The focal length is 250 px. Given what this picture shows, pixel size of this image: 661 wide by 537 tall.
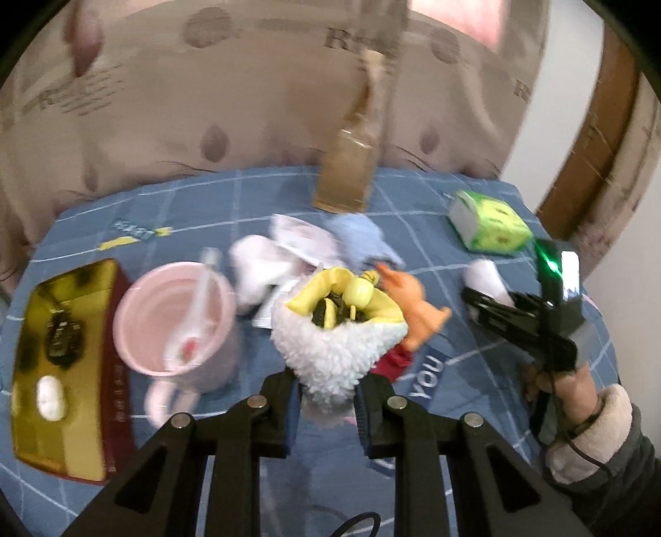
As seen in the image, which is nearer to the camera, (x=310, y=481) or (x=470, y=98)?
(x=310, y=481)

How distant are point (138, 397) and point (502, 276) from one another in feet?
1.631

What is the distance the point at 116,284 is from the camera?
0.652 feet

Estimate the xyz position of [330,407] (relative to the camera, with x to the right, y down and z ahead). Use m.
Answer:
(0.002, 0.050, 0.094)

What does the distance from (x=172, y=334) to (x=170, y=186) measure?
0.324 meters

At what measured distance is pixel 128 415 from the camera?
154 millimetres

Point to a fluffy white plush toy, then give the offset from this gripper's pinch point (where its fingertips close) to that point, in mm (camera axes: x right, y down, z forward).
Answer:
(334, 351), offset (3, -10, -38)

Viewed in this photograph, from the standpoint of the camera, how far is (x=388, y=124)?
0.423 m

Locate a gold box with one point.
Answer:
(62,363)

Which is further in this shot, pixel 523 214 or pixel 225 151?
pixel 523 214

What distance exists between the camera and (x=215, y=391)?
0.193 meters

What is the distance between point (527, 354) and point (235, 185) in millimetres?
511

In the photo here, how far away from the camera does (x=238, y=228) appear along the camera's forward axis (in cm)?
32.6

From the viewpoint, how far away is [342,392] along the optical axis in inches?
3.57

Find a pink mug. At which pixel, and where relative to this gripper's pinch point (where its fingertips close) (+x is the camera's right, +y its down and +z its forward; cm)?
(177, 317), offset (-13.1, -0.5, 6.6)

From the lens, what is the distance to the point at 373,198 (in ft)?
1.336

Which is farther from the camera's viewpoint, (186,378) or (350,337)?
(186,378)

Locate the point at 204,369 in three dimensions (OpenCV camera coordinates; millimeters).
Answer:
(-81, 56, 148)

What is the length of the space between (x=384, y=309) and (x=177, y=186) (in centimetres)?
44.4

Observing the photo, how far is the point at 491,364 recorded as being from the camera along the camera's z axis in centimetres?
23.6
